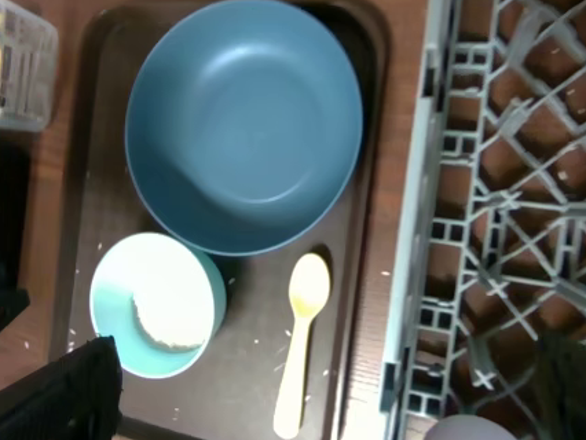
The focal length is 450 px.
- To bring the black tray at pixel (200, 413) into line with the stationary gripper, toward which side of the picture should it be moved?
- Right.
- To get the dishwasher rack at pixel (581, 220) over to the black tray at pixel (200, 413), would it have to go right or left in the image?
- Left.
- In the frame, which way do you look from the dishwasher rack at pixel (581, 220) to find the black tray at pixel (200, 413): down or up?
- Down.
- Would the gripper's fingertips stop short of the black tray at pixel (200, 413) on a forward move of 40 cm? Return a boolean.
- False
